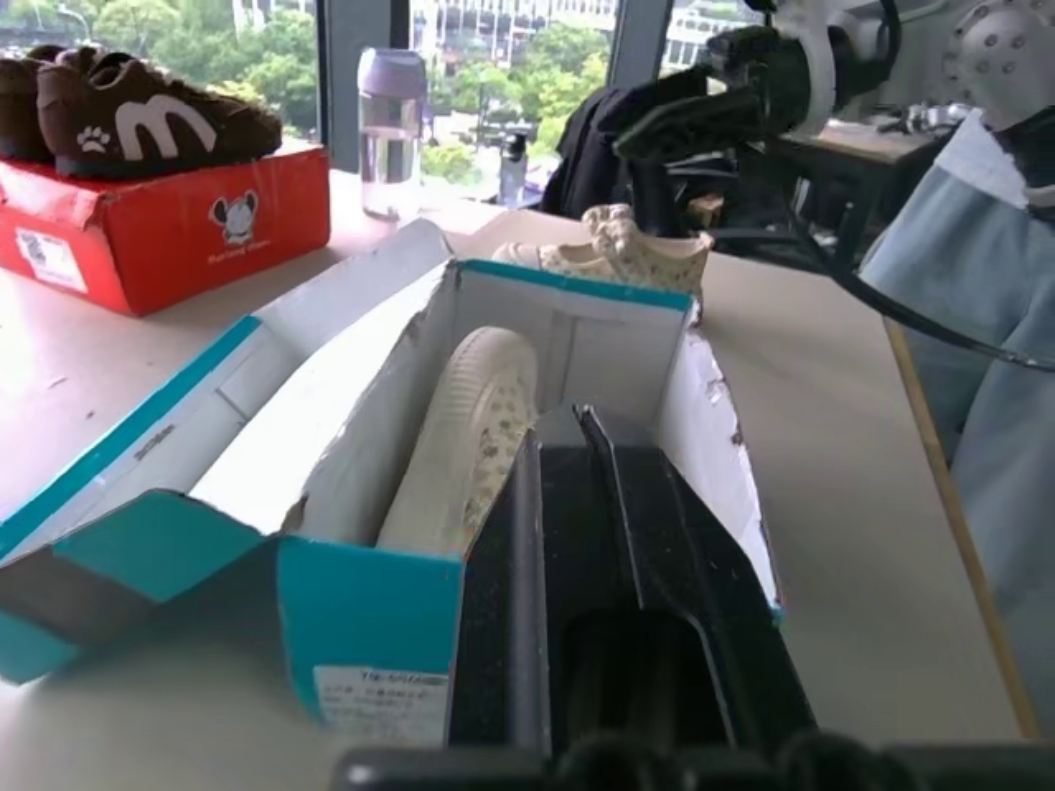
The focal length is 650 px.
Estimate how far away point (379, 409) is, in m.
0.234
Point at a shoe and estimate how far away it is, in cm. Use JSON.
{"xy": [122, 119], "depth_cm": 38.8}
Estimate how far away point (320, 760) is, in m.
0.201
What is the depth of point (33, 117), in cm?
40.0
